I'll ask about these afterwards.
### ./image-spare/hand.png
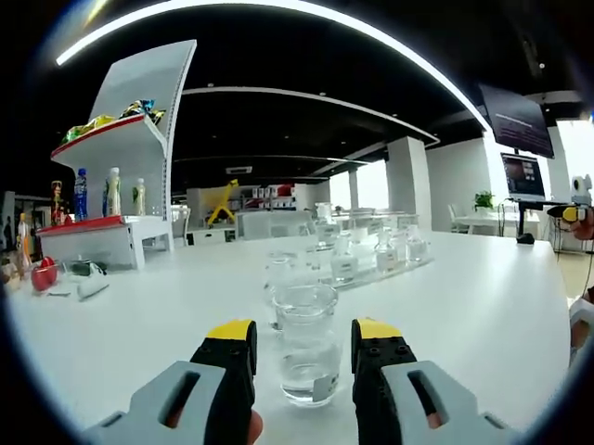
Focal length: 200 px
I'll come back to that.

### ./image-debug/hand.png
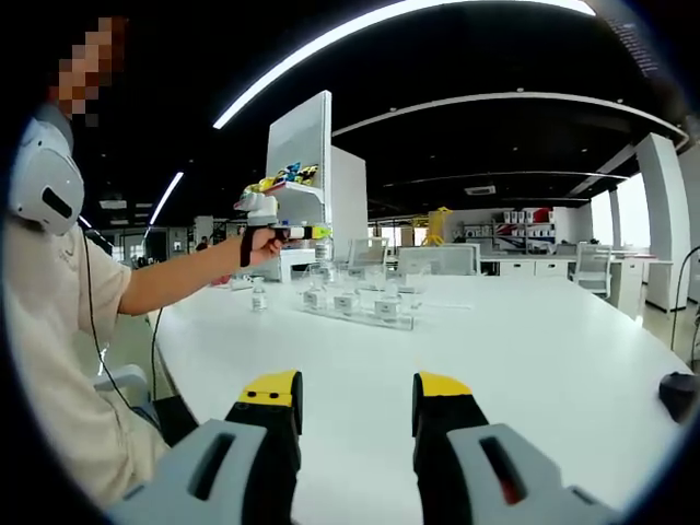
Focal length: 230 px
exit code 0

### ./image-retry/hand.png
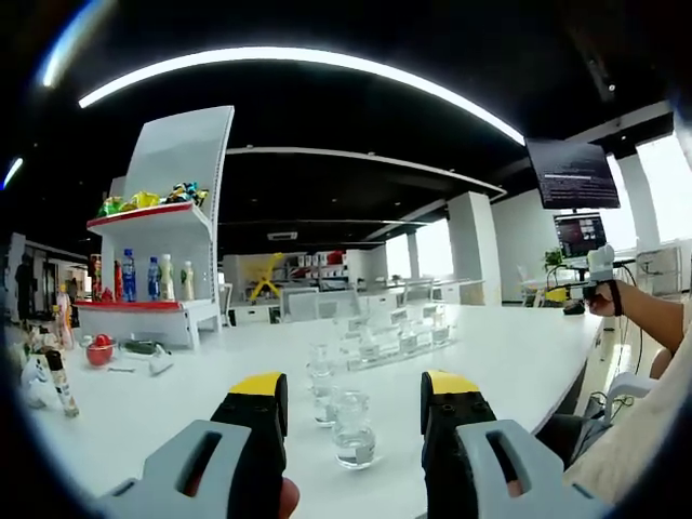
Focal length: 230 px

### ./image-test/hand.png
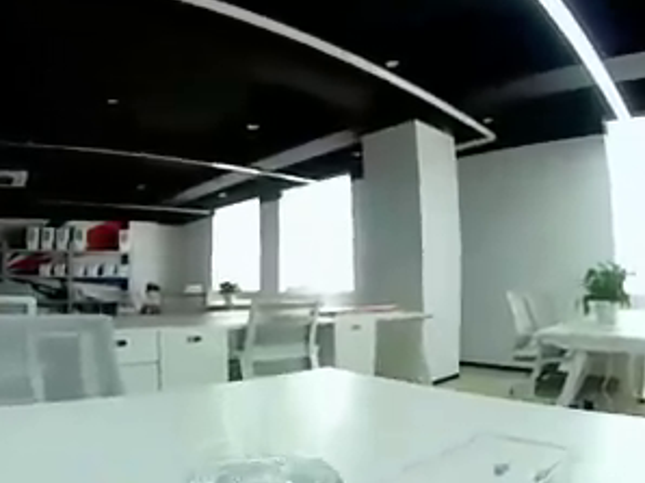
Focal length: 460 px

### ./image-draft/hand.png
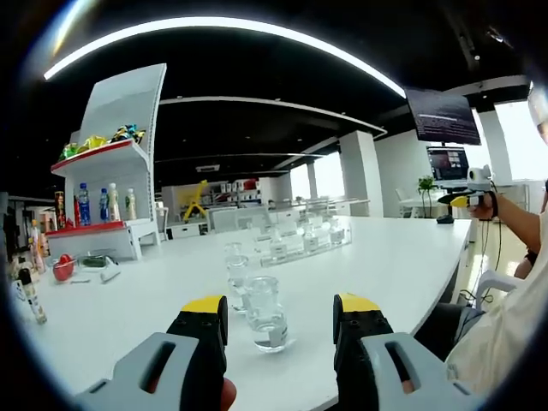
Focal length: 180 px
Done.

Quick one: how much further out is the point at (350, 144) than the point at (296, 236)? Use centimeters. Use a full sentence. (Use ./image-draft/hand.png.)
Seen from the camera, the point at (350, 144) lies further off than the point at (296, 236) by about 388 cm.

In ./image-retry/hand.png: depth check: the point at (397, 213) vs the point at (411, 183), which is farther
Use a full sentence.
Measured from the camera, the farther of the point at (397, 213) and the point at (411, 183) is the point at (397, 213).

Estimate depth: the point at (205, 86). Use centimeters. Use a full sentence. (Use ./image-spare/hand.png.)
Along the camera's viewing axis, the point at (205, 86) is 204 cm out.

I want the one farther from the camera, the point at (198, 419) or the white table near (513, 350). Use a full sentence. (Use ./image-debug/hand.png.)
Out of the point at (198, 419) and the white table near (513, 350), the one further from the camera is the white table near (513, 350).

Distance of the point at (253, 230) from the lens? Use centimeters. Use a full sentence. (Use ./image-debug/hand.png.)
Relative to the camera, the point at (253, 230) sits at a depth of 45 cm.

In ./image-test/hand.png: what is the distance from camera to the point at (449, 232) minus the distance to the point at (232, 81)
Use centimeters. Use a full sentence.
The point at (449, 232) is farther from the camera than the point at (232, 81) by 87 cm.

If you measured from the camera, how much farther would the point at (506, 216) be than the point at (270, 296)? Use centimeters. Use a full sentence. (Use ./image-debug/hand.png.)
The additional distance from the camera to the point at (506, 216), beyond the point at (270, 296), is 406 cm.

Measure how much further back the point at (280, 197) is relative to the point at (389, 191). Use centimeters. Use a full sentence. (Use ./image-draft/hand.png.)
The point at (280, 197) is farther from the camera than the point at (389, 191) by 139 cm.

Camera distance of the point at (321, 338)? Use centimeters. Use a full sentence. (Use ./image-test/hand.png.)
The estimated depth of the point at (321, 338) from the camera is 290 cm.

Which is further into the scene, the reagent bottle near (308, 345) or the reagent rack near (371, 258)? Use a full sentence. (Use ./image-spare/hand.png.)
Of the reagent bottle near (308, 345) and the reagent rack near (371, 258), the more distant from the viewpoint is the reagent rack.

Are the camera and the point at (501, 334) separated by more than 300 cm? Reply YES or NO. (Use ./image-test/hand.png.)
YES

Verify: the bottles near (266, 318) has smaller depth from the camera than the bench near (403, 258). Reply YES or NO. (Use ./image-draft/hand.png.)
YES

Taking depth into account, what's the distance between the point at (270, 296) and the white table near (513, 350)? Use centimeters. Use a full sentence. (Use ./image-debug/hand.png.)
A straight line from the point at (270, 296) to the white table near (513, 350) would be 78 cm long.

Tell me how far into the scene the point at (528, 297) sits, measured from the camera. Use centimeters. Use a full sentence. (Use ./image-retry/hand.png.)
The distance from the camera to the point at (528, 297) is 212 cm.

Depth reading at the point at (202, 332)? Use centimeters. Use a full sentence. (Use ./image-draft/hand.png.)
The camera is separated from the point at (202, 332) by 6 cm.

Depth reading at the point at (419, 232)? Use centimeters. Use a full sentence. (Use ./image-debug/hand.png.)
The depth of the point at (419, 232) is 512 cm.

